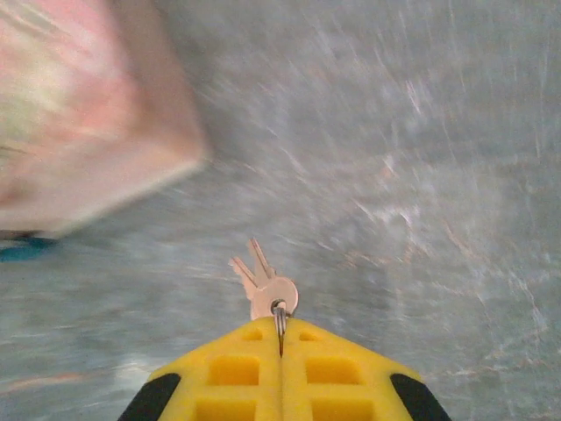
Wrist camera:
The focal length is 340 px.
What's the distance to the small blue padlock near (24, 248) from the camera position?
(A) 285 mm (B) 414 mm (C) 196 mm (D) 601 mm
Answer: C
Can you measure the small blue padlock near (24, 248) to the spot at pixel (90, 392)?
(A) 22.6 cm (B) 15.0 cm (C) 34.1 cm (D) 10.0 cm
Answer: D
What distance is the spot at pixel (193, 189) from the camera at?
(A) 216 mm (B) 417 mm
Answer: A
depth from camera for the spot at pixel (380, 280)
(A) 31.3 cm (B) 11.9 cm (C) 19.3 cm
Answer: C
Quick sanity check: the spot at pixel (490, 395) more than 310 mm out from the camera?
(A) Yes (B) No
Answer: B
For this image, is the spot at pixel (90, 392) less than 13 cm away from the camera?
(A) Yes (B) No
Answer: B
